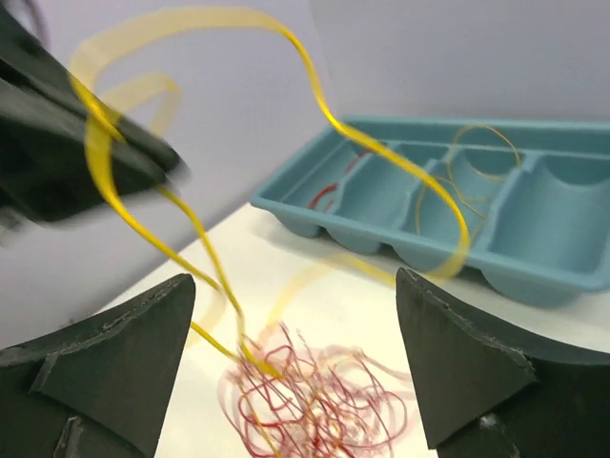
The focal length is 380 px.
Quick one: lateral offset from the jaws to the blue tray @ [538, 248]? For the blue tray: 305 mm right.
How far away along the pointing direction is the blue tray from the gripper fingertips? 209 mm ahead.
